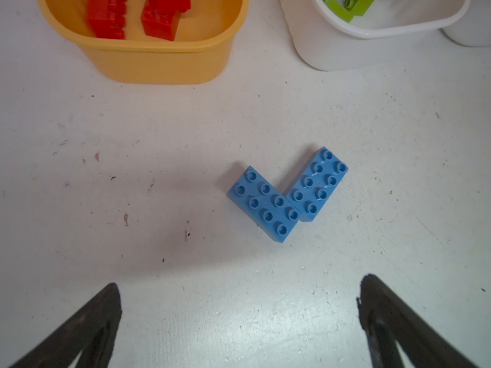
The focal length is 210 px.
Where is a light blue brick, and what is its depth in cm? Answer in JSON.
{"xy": [257, 197], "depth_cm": 18.4}
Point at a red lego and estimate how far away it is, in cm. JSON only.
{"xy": [159, 24], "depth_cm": 21.4}
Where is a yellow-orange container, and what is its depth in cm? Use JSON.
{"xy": [142, 59], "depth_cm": 17.4}
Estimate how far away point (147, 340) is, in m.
0.18
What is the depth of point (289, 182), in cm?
21.5
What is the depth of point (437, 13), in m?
0.22
